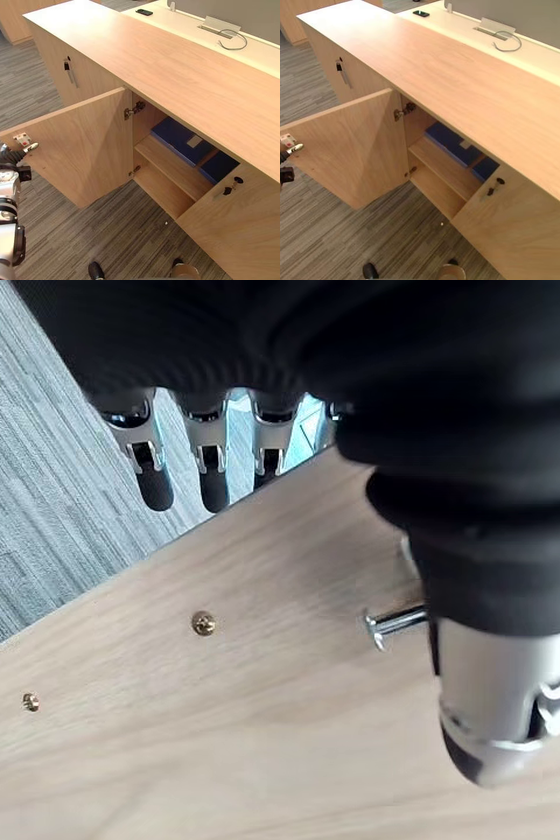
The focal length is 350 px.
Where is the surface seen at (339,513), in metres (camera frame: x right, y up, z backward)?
(0.014, 0.011, -0.087)

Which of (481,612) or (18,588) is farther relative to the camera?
(18,588)

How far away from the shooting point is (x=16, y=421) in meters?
1.04

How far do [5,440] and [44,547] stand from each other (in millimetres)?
345

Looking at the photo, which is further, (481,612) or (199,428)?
(199,428)

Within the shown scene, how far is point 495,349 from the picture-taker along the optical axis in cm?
4.0

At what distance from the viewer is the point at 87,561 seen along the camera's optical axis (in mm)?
1046

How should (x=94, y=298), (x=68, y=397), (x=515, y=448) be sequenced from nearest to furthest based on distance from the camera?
(x=515, y=448) < (x=94, y=298) < (x=68, y=397)

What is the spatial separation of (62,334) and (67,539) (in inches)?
43.69

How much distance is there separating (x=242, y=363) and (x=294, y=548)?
0.04 meters

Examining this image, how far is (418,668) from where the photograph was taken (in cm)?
9.3

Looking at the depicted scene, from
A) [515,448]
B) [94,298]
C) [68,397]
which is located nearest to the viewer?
[515,448]

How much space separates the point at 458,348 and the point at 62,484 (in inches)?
50.88

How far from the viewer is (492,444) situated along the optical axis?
1.68 inches

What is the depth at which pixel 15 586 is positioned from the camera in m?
0.81

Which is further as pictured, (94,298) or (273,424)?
(273,424)

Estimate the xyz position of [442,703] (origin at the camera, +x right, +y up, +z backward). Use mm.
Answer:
(30, -27, -68)

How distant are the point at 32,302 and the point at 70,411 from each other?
1.53m

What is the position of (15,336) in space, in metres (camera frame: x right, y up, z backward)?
(-0.937, 0.792, -1.213)

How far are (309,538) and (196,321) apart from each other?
0.167 ft

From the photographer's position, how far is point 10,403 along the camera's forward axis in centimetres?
105.9

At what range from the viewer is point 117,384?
0.281 ft

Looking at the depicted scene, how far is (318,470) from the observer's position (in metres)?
0.09
